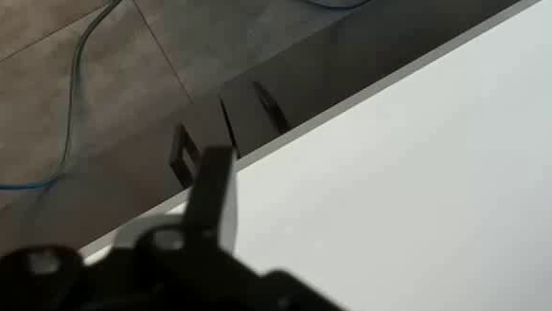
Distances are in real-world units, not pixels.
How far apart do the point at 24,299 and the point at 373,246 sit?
490mm

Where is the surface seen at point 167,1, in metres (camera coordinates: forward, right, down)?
(1.442, -0.229, -0.324)

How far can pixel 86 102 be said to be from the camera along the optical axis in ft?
4.819

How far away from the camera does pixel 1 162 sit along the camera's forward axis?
146.8cm

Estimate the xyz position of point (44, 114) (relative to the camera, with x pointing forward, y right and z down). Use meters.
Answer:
(1.460, -0.485, -0.088)

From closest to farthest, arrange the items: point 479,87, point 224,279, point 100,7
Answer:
point 224,279 < point 479,87 < point 100,7

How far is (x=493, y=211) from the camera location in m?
0.582

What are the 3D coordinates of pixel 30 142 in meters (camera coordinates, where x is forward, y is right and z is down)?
(1.468, -0.513, -0.029)

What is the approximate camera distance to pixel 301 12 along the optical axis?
147.8cm

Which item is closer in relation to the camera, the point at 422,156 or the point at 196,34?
the point at 422,156

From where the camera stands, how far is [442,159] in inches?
22.40

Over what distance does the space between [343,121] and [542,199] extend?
18.4cm

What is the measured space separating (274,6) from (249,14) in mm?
56

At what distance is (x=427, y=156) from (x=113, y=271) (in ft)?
1.556

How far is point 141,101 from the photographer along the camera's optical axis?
58.37 inches

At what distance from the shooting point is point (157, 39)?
1.458 meters

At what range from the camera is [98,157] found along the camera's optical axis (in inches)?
56.82

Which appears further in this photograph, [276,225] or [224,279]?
[276,225]

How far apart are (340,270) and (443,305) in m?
0.095

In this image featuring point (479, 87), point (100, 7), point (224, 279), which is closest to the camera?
point (224, 279)

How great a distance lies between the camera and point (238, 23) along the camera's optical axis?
4.819 feet

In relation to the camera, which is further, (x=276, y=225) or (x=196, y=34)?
(x=196, y=34)

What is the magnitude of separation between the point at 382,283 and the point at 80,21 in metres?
1.051
